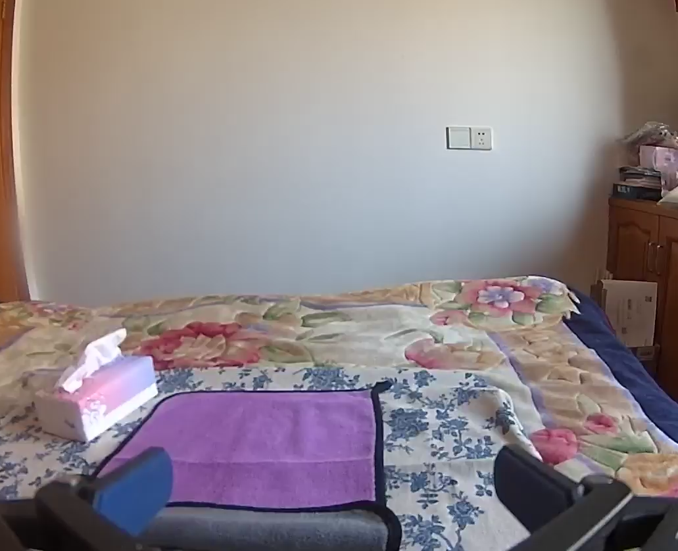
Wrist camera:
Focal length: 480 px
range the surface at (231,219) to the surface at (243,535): 1.65 meters
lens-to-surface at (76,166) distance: 1.86 meters
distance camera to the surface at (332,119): 1.78 meters
